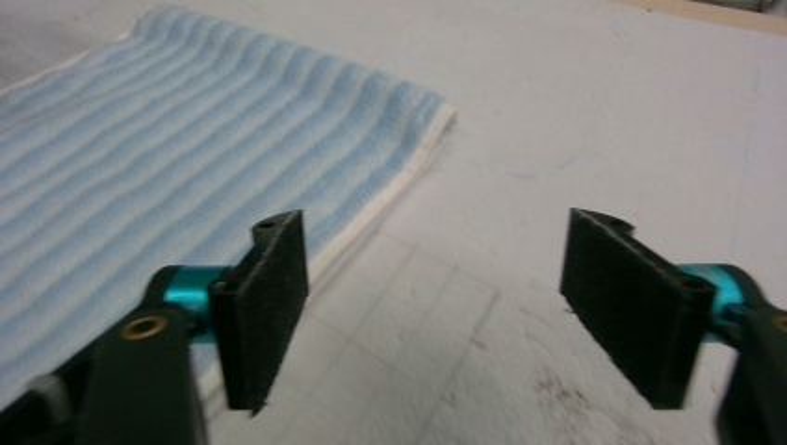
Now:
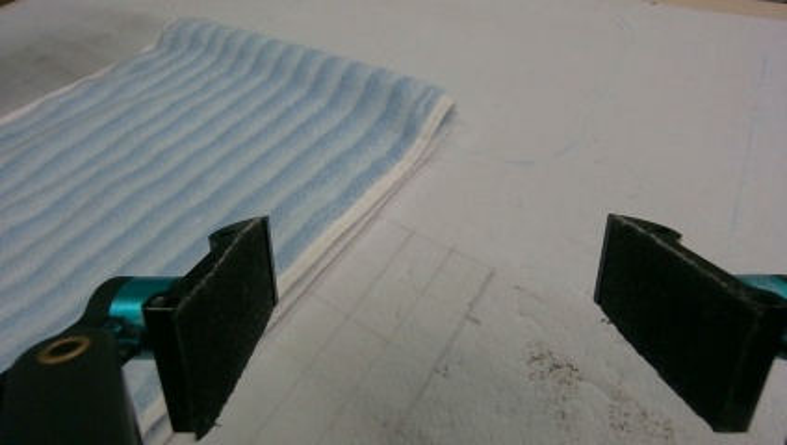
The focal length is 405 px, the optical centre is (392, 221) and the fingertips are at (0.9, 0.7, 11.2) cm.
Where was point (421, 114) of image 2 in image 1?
[421, 123]
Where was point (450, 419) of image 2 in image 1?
out of view
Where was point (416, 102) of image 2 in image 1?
[416, 110]
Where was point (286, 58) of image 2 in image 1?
[276, 55]
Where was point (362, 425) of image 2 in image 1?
out of view
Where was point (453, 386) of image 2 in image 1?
[461, 416]
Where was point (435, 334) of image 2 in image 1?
[440, 360]
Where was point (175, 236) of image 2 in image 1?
[161, 251]
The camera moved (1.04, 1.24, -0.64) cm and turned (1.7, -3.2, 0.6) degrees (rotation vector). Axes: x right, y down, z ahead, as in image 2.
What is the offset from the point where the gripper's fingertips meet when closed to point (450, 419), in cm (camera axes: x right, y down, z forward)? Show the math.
In image 1: out of view, so can't triangulate
Depth ~ 13.0 cm
Right of the camera = (x - centre x) * depth / focal length = (450 - 392) * 13.0 / 405 = 1.9 cm
Down from the camera = (y - centre y) * depth / focal length = (419 - 221) * 13.0 / 405 = 6.4 cm
From the fingertips = (right, down, depth) - fingertips = (1.9, 6.4, 13.0) - (0.9, 0.7, 11.2) = (1.0, 5.7, 1.8) cm
Between the fingers? no
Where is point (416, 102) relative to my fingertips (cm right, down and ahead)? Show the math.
In image 1: (416, 110)
Lens distortion: small
Corrected for the turn = (416, 110) rotated by (-1.7, 3.2, -0.6) degrees = (437, 122)
Disparity in x = 437 - 416 = 21 px
Pixels from centre = 437 - 392 = 45 px
Depth = (focal length * move right - pixels from centre * move ahead) / disparity = (405 * 1.04 - 45 * (-0.64)) / 21 = (421.2 - (-28.8)) / 21 = 450 / 21 = 21.4 cm
Right of the camera = (x - centre x) * depth / focal length = (416 - 392) * 21.4 / 405 = 1.3 cm
Down from the camera = (y - centre y) * depth / focal length = (102 - 221) * 21.4 / 405 = -6.3 cm
From the fingertips = (right, down, depth) - fingertips = (1.3, -6.3, 21.4) - (0.9, 0.7, 11.2) = (0.4, -7.0, 10.2) cm
Between the fingers? no
